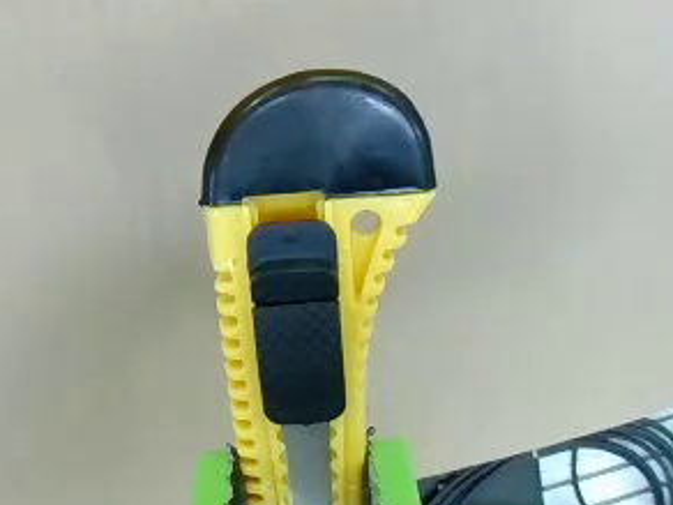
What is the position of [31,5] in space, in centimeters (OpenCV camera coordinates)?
(-13.2, -10.9, 33.9)

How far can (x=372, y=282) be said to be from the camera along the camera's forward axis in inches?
5.13

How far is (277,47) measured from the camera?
35.2 centimetres

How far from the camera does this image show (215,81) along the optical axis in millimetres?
354

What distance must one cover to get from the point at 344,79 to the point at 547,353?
311 mm

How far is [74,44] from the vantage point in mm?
345

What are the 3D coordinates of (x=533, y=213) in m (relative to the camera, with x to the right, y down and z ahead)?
(0.092, -0.018, 0.381)

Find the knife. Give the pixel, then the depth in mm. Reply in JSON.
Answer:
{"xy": [303, 312], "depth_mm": 125}

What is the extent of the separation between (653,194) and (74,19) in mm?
279

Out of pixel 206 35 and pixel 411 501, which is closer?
pixel 411 501

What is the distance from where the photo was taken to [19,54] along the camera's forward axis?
34.4cm

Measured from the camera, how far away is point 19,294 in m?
0.376

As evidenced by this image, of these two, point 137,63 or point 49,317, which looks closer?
point 137,63

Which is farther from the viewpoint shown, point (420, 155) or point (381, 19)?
point (381, 19)

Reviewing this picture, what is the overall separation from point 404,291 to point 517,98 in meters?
0.103

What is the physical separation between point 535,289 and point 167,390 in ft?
0.603

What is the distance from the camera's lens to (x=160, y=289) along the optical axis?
380 mm

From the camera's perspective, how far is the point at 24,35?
1.122 feet
